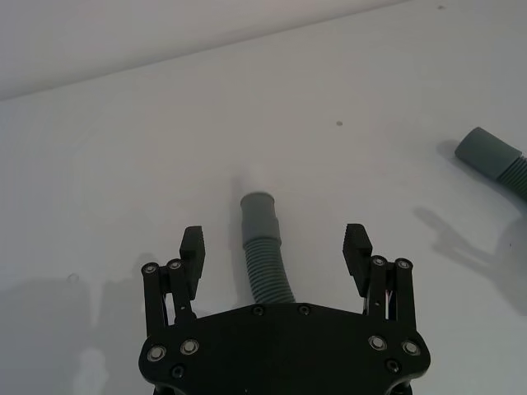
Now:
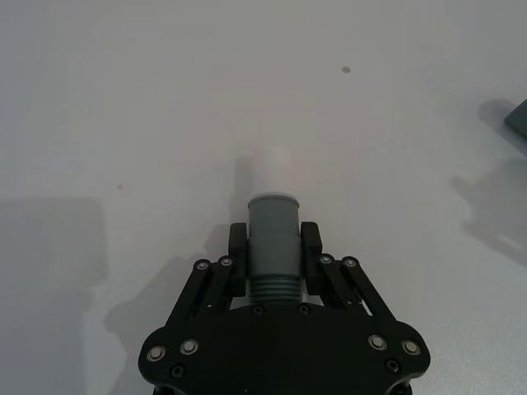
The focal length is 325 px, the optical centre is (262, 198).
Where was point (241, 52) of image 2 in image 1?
[275, 119]
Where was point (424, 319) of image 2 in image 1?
hidden
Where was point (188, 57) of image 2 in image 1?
[242, 123]
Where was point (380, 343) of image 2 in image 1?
on the gripper
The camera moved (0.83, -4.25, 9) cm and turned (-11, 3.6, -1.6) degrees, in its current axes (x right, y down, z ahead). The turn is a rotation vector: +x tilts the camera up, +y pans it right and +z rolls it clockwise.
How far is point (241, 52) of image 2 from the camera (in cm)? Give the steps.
In image 1: (275, 119)
Lens distortion: small
Corrected for the turn = (275, 119) rotated by (11, -3.6, 1.6) degrees = (258, 49)
Parallax in x = 258 - 241 = 17 px
Pixels from centre = 258 - 262 = -4 px
Depth = (focal length × move right - pixels from centre × move ahead) / parallax = (325 × 0.83 - (-4) × 9) / 17 = (269.75 - (-36)) / 17 = 305.75 / 17 = 18.0 cm
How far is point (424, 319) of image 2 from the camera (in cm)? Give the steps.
In image 1: hidden, so can't triangulate
Depth by eye ≈ 15.1 cm
